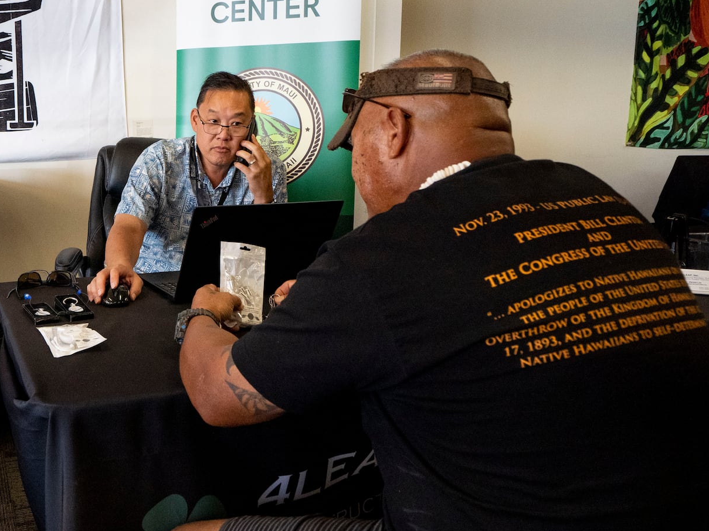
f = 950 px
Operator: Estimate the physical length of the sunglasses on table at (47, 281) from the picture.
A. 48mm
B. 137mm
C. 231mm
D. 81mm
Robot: B. 137mm
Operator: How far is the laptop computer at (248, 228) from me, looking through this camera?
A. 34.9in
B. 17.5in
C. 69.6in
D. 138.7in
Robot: C. 69.6in
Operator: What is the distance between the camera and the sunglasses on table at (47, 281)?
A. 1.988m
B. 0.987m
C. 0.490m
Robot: A. 1.988m
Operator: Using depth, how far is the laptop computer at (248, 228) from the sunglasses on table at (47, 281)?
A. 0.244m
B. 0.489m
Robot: B. 0.489m
